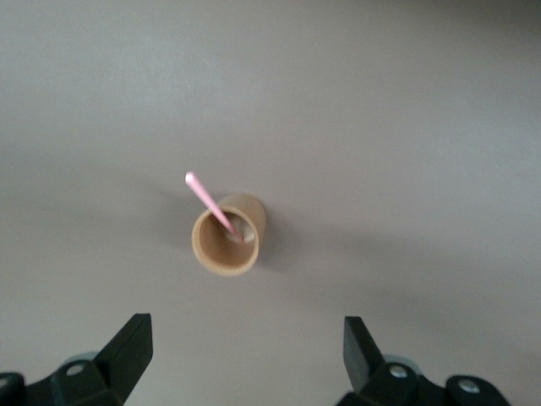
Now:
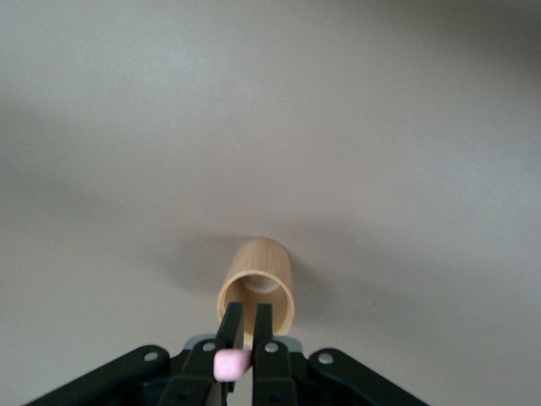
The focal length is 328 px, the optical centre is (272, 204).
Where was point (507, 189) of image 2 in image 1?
[454, 127]
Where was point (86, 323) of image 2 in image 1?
[93, 285]
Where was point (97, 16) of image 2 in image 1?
[74, 13]
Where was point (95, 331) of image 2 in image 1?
[101, 292]
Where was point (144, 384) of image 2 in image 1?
on the gripper
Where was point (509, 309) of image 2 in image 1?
[471, 240]
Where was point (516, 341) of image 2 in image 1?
[481, 269]
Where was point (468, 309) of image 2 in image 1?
[433, 242]
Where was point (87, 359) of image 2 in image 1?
[97, 317]
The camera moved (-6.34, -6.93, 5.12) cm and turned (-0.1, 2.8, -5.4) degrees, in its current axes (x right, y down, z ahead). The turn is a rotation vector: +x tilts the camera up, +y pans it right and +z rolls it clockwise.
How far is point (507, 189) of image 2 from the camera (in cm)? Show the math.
Same point in image 1: (454, 127)
Lens distortion: small
With the camera's turn undone = (454, 127) rotated by (0.1, -2.8, 5.4) degrees = (440, 145)
Parallax in x = 440 - 507 = -67 px
Pixels from centre = 440 - 272 = 168 px
Depth = (focal length * move right - pixels from centre * move ahead) / parallax = (328 * (-6.34) - 168 * 5.12) / (-67) = (-2079.52 - 860.16) / (-67) = -2939.68 / (-67) = 43.9 cm
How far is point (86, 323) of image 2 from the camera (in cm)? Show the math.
Same point in image 1: (93, 285)
Lens distortion: small
With the camera's turn undone = (93, 285) rotated by (0.1, -2.8, 5.4) degrees = (65, 268)
Parallax in y = 268 - 323 = -55 px
Pixels from centre = 268 - 204 = 64 px
Depth = (focal length * move down - pixels from centre * move ahead) / parallax = (328 * (-6.93) - 64 * 5.12) / (-55) = (-2273.04 - 327.68) / (-55) = -2600.72 / (-55) = 47.3 cm
